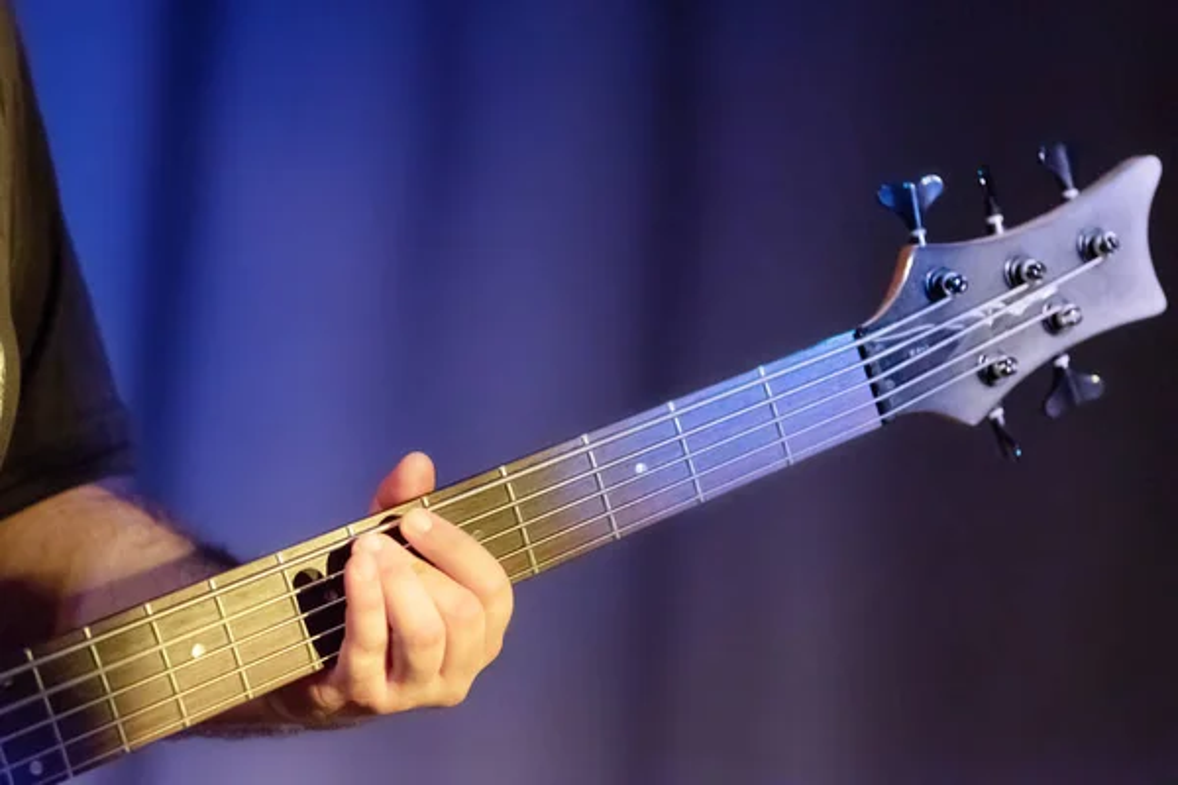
the headstock camera range	85.3 cm
